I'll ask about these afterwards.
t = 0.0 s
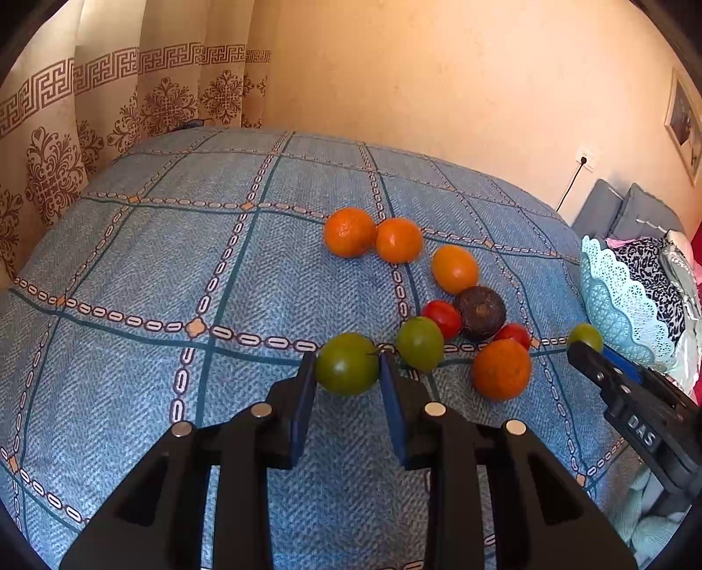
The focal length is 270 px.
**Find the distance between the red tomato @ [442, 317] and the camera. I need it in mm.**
158 mm

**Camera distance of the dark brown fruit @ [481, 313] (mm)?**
167 mm

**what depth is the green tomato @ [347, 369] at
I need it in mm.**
107 mm

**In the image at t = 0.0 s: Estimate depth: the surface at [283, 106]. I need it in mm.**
831 mm

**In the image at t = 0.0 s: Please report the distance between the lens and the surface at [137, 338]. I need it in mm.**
119 mm

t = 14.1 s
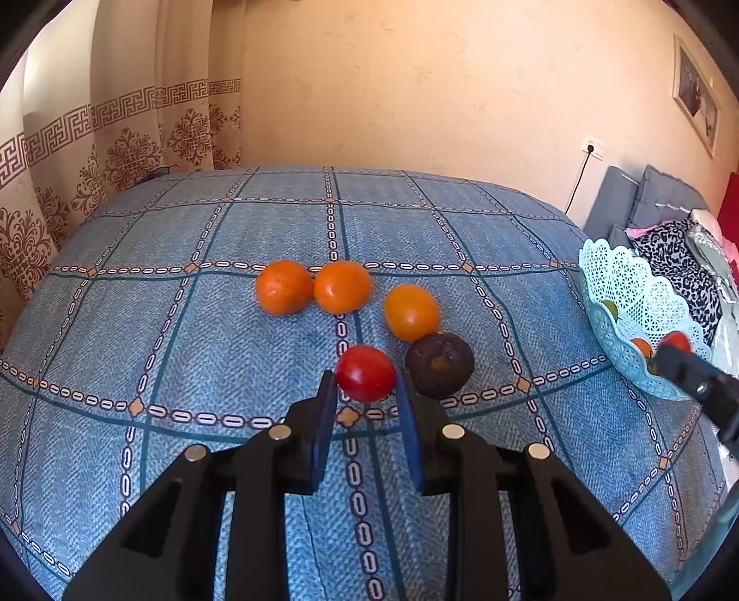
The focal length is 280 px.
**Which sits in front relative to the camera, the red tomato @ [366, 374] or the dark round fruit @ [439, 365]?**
the red tomato

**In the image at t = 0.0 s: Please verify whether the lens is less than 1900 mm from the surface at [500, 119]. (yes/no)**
yes

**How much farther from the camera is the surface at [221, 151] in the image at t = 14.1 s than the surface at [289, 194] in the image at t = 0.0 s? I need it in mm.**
550 mm

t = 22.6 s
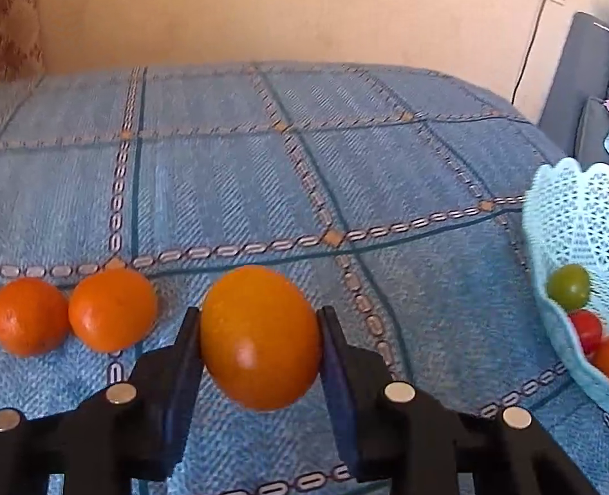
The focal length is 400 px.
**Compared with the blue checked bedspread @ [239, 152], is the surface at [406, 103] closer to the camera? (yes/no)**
no

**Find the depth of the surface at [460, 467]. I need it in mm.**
70 mm

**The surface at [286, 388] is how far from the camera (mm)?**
104 mm

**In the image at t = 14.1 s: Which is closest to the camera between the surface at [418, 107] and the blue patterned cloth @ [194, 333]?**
the blue patterned cloth @ [194, 333]

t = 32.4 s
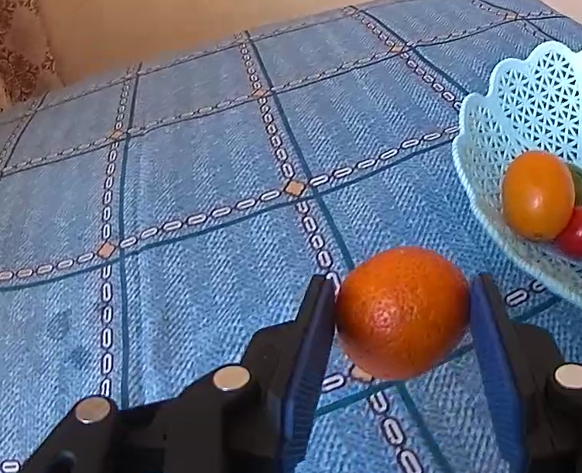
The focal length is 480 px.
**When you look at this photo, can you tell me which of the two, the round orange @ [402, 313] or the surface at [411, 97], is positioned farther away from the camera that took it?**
the surface at [411, 97]

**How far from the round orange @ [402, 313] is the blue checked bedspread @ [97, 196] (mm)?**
270 mm

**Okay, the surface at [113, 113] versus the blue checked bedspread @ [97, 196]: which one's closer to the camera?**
the blue checked bedspread @ [97, 196]

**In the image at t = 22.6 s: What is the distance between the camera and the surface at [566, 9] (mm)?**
990 mm

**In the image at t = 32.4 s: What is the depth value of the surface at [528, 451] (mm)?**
62 mm

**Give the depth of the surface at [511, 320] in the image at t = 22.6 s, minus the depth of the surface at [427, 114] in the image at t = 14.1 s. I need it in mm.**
-633 mm

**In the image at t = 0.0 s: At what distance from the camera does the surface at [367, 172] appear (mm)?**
319 mm

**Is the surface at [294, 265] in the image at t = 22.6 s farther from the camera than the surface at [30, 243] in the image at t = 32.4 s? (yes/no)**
no

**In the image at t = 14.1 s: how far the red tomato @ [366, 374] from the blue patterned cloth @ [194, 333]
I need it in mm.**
124 mm

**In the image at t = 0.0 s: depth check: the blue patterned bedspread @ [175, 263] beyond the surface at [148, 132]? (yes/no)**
no

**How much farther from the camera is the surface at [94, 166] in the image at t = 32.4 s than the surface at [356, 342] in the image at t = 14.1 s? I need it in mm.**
161 mm

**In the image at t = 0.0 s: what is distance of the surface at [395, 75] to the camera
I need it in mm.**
746 mm

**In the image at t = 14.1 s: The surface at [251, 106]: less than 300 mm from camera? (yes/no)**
no

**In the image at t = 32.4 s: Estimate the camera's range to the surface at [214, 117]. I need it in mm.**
364 mm

